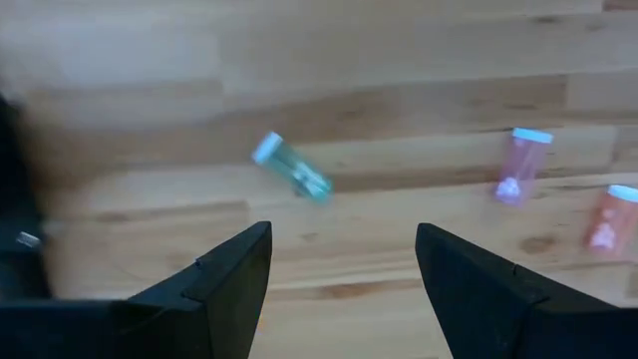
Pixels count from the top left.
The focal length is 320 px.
If the photo were rotated 180 degrees, would the magenta bottle near (530, 143) be to the left or right of the white cap near (273, 140)?
Answer:
Left
To spot the magenta bottle near (530, 143) near the beginning of an edge-to-edge sweep of the photo, should the sweep begin at the right or left edge?
Answer:
Right
